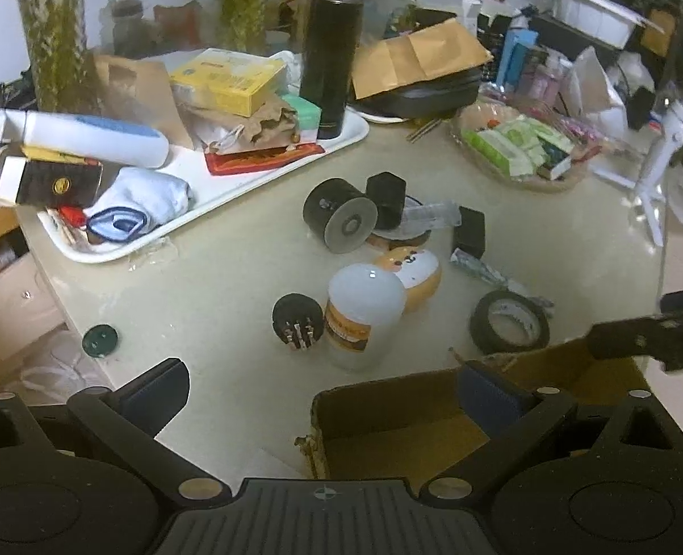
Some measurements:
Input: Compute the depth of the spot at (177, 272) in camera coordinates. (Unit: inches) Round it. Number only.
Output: 14
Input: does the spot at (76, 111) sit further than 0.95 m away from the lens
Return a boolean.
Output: False
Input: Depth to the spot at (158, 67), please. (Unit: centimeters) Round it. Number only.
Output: 36
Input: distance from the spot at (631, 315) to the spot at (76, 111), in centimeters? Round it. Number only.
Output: 67
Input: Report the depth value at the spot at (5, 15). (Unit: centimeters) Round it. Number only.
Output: 53
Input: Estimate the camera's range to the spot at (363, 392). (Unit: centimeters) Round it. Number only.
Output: 23
